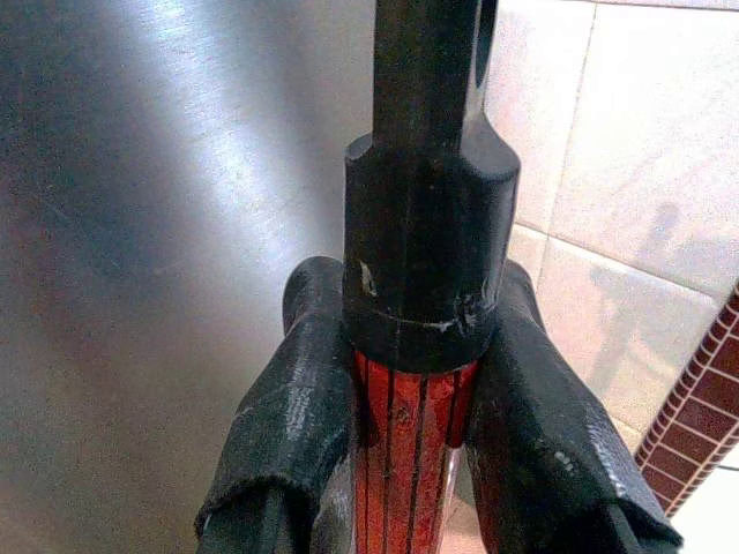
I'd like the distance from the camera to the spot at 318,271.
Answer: 9.8cm or so.
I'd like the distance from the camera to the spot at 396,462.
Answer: 8.1cm or so.
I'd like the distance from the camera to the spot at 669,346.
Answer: 52.7cm or so.
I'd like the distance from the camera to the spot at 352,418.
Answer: 6.5cm or so.
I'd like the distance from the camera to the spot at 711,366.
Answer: 48.4cm or so.
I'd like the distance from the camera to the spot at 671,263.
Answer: 48.0cm or so.
